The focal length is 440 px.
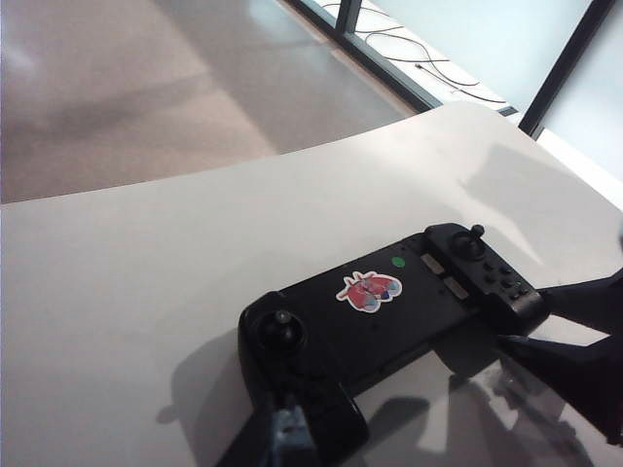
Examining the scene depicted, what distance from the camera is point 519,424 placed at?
0.302m

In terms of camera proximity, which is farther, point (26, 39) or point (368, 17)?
point (368, 17)

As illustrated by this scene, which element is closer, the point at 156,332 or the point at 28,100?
the point at 156,332

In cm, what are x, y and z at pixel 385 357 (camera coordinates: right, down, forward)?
(4.2, 7.9, 28.3)

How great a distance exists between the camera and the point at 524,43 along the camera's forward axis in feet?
4.610

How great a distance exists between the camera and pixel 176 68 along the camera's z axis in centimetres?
177.2

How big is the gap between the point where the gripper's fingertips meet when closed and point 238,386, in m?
0.200

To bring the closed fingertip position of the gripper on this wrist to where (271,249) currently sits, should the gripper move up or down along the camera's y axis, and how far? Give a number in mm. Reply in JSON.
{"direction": "up", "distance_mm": 26}

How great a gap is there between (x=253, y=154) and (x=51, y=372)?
1.293m

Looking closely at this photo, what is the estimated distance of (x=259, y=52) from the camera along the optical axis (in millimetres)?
1988

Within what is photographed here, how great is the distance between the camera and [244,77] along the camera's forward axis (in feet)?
5.993

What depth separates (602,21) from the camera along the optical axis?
116.4 centimetres

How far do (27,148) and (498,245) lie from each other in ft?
4.641

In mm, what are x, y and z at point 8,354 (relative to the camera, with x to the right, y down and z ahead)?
(-188, 73, 267)

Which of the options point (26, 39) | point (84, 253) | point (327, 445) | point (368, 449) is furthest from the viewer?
point (26, 39)

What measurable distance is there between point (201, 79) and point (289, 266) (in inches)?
63.14

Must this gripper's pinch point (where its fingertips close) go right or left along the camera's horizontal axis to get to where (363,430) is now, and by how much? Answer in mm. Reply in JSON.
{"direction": "right", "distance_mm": 33}

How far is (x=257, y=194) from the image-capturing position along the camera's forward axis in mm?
401

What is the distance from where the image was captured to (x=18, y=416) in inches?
9.68

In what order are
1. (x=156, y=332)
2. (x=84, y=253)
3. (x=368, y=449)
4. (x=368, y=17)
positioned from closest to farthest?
(x=368, y=449) → (x=156, y=332) → (x=84, y=253) → (x=368, y=17)

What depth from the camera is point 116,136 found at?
1.438 metres

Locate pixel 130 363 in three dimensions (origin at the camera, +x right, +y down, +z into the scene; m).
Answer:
(-0.118, 0.081, 0.278)

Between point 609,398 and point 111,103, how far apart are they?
65.56 inches

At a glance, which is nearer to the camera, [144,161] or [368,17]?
[144,161]

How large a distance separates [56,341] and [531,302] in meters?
0.322

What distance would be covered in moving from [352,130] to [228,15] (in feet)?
3.271

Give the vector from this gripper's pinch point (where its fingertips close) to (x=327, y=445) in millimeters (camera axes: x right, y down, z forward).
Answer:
(13, 72, 137)
